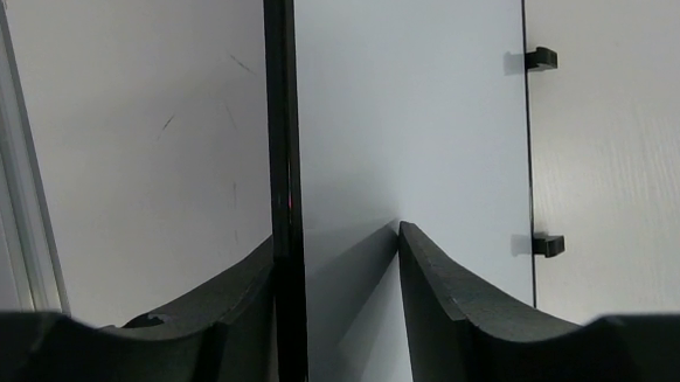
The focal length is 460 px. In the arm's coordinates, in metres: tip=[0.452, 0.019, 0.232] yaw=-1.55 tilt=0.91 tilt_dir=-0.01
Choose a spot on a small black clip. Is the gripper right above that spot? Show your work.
Small black clip: at (540, 61)
Going straight down, the gripper lands at: (349, 232)
Offset right in the image ~ 0.154 m
Offset up in the image ~ 0.115 m
Image right, in the arm's axes = (cos(yaw), sin(yaw)) = (cos(-1.55), sin(-1.55)) = (0.021, -1.000)
Image up, in the arm's axes = (-sin(yaw), cos(yaw)) = (1.000, 0.021)
Move = offset right * image right + offset up * image up = 0.154 * (0.021, -1.000) + 0.115 * (1.000, 0.021) = (0.118, -0.152) m
Goal = tip + move = (0.452, 0.019) + (0.118, -0.152) = (0.570, -0.133) m
Distance to move = sqrt(0.118**2 + (-0.152)**2) = 0.192 m
Lined up (within 0.02 m)? 0.192 >= 0.02, so no
